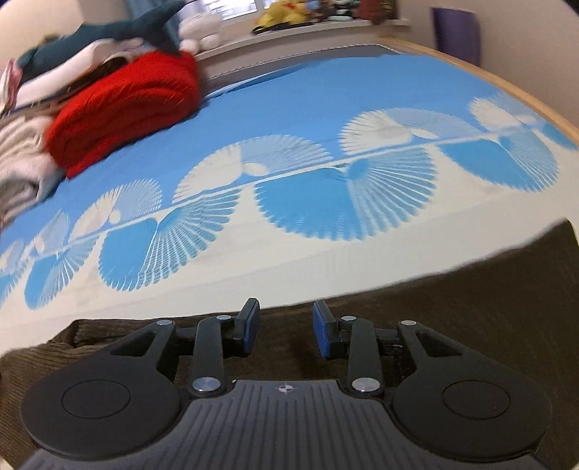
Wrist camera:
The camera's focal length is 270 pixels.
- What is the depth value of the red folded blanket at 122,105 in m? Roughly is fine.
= 0.59
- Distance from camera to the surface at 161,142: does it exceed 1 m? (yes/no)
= No.
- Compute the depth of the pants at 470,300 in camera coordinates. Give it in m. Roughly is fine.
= 0.19
